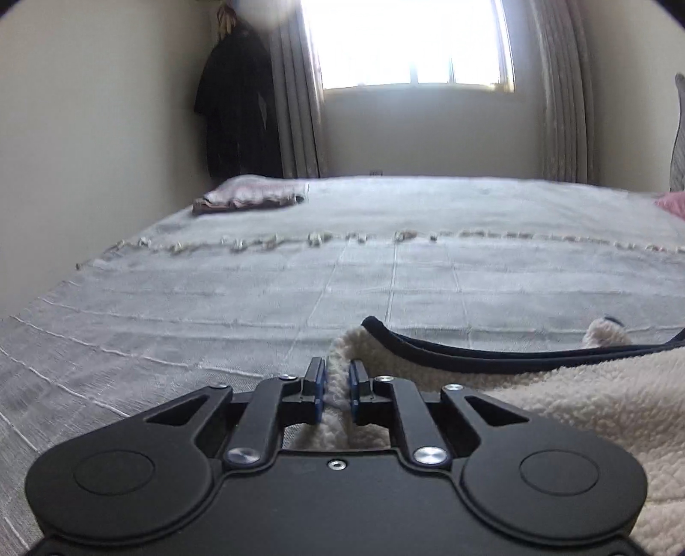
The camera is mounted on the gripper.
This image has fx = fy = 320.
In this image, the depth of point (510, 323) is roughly 24.2 cm.
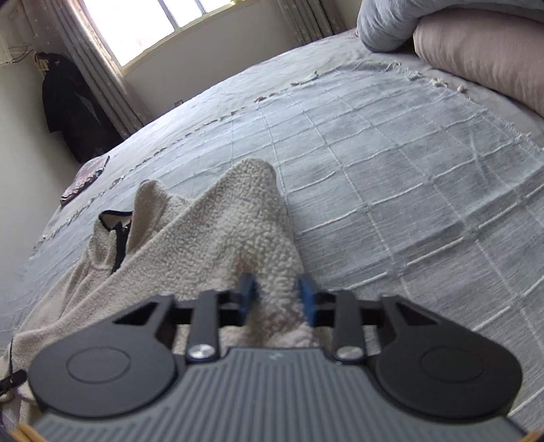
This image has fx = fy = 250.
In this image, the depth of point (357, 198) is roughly 22.8 cm.
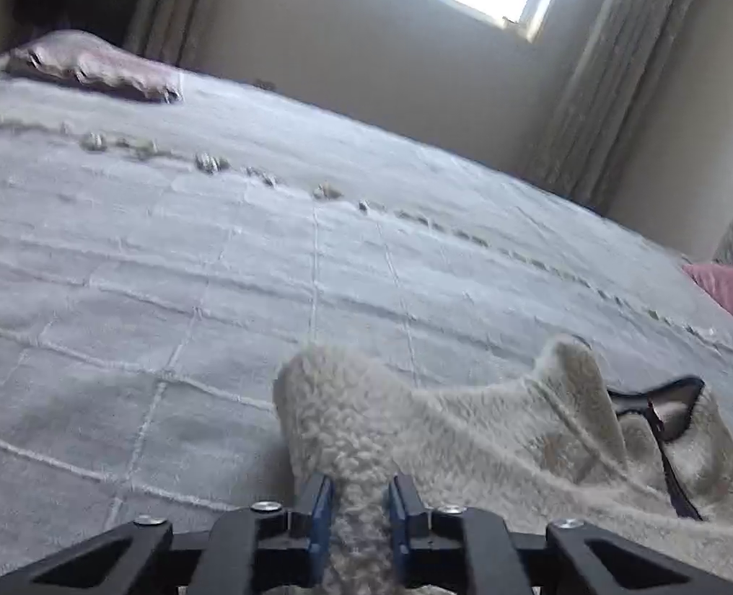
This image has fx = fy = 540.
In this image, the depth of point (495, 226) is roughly 76.5 cm.
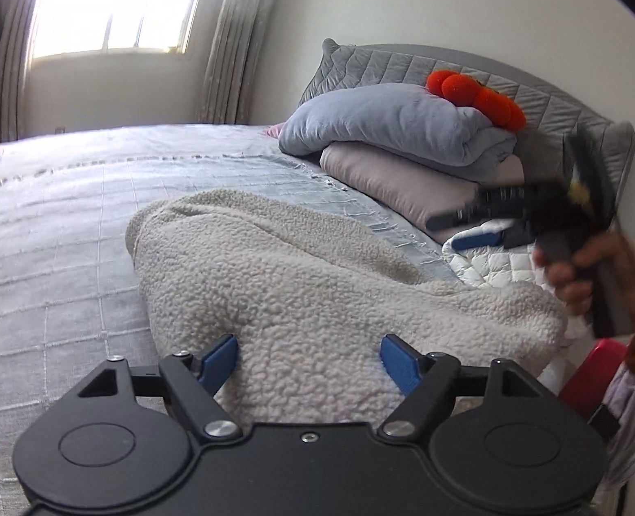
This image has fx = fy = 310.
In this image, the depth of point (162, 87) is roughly 185.2 cm.
